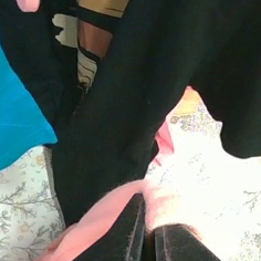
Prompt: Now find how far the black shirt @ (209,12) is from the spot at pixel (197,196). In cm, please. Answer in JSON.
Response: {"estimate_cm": 36}

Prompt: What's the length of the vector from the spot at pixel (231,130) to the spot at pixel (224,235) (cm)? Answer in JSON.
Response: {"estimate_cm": 29}

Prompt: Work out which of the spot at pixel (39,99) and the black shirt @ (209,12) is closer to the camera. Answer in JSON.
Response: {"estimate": "black shirt @ (209,12)"}

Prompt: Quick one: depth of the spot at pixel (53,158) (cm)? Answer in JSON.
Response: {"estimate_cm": 56}

